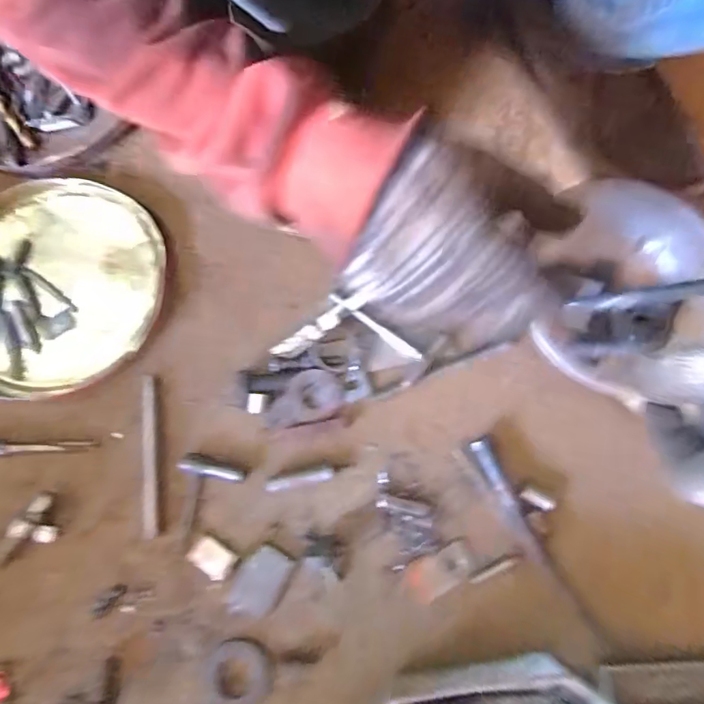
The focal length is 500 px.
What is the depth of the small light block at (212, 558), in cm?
37.9
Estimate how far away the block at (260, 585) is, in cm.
36.6
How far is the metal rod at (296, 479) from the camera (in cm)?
39.0
